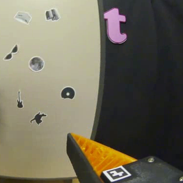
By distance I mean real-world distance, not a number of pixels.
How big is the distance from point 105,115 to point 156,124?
40.9cm

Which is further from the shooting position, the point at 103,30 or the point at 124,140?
the point at 124,140

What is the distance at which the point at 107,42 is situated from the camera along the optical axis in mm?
995

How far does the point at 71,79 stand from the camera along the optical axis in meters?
0.426

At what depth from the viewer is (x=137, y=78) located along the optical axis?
3.612 feet

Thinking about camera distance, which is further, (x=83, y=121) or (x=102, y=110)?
(x=102, y=110)

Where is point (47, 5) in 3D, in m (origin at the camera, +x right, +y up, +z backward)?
(-0.100, 0.265, -0.359)

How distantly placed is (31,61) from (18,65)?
0.118ft

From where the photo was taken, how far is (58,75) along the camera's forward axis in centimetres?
41.4

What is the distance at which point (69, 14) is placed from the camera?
0.382 meters

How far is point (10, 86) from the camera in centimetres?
38.2

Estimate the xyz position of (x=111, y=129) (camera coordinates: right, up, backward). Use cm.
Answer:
(16.7, -31.3, -114.4)

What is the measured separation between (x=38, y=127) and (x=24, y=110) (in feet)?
0.240

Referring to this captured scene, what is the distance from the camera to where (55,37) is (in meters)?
0.386

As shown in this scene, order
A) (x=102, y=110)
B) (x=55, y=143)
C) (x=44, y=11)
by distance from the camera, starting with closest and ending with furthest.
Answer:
1. (x=44, y=11)
2. (x=55, y=143)
3. (x=102, y=110)

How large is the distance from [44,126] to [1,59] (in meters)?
0.250

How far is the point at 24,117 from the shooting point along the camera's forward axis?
415 mm
